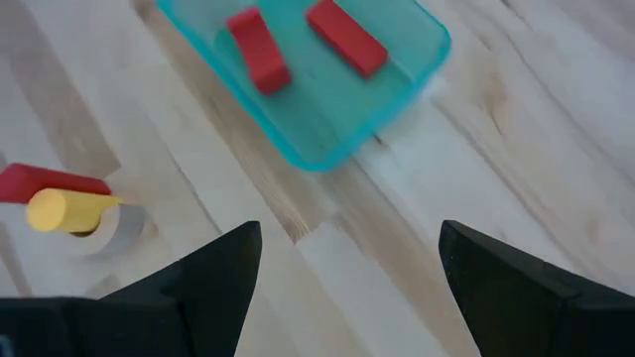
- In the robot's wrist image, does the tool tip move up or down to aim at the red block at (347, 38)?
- Up.
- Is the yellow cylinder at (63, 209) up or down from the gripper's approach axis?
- Down.
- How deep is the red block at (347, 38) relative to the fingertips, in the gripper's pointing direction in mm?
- 183 mm.
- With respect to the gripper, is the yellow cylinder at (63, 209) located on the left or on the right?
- Left.
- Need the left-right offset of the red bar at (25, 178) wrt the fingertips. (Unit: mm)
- Left by 208 mm.
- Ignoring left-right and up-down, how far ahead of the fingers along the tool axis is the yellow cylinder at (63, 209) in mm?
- 97 mm.
